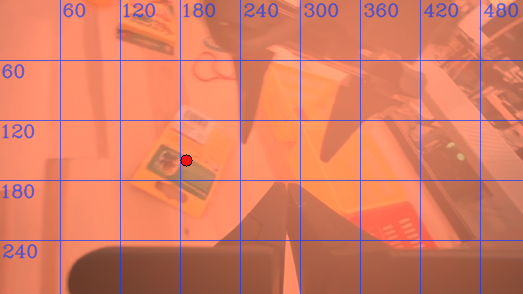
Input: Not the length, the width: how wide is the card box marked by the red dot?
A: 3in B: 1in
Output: A
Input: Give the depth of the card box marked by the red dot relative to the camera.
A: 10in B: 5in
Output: A
